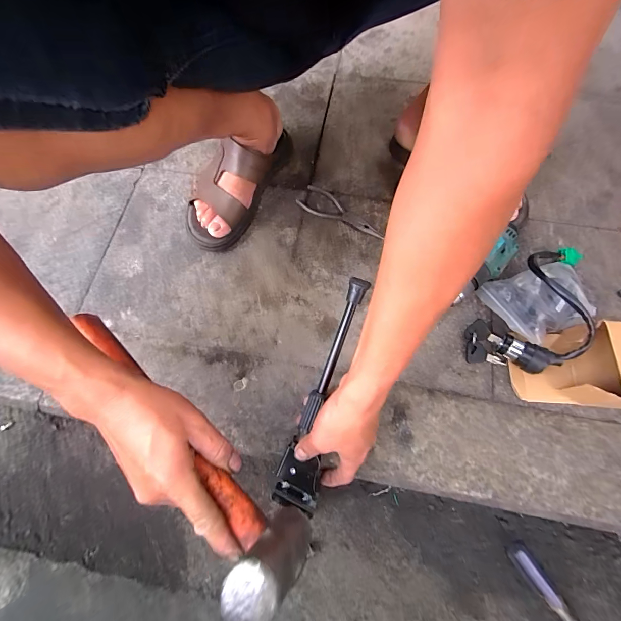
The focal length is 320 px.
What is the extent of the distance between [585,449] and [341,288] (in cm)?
37.1

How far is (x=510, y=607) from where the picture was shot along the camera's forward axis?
14.83 inches

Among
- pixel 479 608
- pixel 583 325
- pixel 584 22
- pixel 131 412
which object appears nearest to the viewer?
pixel 584 22

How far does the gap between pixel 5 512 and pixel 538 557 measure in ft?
2.245

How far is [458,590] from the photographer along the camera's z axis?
38.3 centimetres

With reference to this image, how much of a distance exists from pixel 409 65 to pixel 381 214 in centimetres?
37.4

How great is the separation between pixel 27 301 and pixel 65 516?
0.340 metres

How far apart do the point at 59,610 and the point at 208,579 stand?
174 mm

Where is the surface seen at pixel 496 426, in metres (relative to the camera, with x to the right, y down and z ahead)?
(0.239, 0.150, 0.408)

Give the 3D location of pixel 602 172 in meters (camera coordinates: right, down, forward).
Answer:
(0.499, -0.236, 0.543)

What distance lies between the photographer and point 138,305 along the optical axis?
18.77 inches

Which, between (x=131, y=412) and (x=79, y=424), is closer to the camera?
(x=131, y=412)

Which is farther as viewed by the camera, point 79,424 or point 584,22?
point 79,424

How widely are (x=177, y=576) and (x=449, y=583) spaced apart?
13.06 inches

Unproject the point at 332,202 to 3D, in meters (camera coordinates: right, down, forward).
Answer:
(0.037, -0.181, 0.534)

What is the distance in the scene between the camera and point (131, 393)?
25.3 centimetres

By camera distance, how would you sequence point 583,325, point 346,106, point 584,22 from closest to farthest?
point 584,22 → point 583,325 → point 346,106

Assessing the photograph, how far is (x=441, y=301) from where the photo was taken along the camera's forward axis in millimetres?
228

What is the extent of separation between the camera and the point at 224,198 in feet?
1.596

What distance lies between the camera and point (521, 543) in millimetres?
390

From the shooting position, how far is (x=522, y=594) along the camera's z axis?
1.249ft

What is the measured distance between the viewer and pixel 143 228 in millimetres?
523
